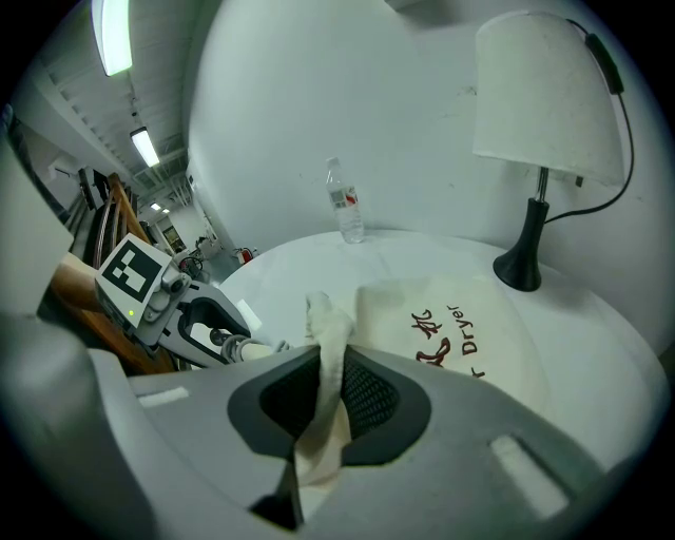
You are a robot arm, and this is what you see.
<question>Tell me the distance between the camera and point <447, 151>.</question>
<answer>The distance between the lens and point <447, 151> is 24.4cm.</answer>
<question>How far is point <245, 284> from me, looking through this camera?</question>
<answer>The depth of point <245, 284> is 44.8cm.</answer>
<question>Which is nearer to the camera, would you say: point <286, 153> or point <459, 282>?</question>
<answer>Checking point <286, 153> against point <459, 282>, the one with less depth is point <459, 282>.</answer>
<question>Can you tell how far point <420, 138> is from the camera?</question>
<answer>In this image, the depth of point <420, 138> is roughly 26.4cm.</answer>
